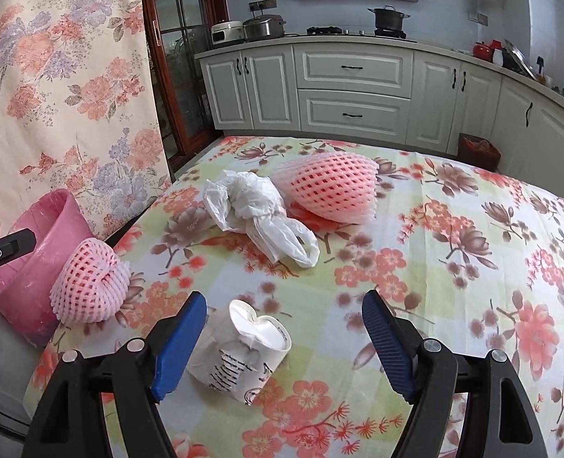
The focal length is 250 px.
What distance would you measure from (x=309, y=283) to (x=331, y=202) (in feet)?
0.272

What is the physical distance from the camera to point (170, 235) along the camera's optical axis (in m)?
0.297

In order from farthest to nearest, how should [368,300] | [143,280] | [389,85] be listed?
[389,85] → [143,280] → [368,300]

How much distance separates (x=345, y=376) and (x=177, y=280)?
18.8 centimetres

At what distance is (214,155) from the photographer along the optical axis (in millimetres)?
441

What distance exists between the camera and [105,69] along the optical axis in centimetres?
40.8

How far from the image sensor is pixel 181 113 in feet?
5.693

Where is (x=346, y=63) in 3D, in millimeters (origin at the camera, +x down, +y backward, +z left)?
(-1008, -1243, -386)

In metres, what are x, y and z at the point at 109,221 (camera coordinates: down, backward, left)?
(-0.022, -0.545, 0.454)

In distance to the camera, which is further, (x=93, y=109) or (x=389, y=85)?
(x=389, y=85)

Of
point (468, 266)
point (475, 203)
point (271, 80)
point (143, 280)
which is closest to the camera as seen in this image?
point (468, 266)

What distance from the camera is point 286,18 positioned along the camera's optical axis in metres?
1.511

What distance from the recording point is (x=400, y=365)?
0.068 m

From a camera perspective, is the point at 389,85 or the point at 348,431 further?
the point at 389,85

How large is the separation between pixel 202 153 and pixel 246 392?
1.997 meters

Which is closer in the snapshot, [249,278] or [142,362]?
[142,362]

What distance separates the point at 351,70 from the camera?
1.264 metres

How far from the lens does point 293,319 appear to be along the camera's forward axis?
20.1cm

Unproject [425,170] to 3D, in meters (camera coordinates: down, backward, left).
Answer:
(-0.091, -0.334, -0.221)

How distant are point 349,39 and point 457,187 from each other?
133.1 cm

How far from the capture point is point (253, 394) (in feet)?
0.449

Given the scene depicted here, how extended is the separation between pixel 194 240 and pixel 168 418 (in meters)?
0.199

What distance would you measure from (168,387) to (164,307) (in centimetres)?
18.1
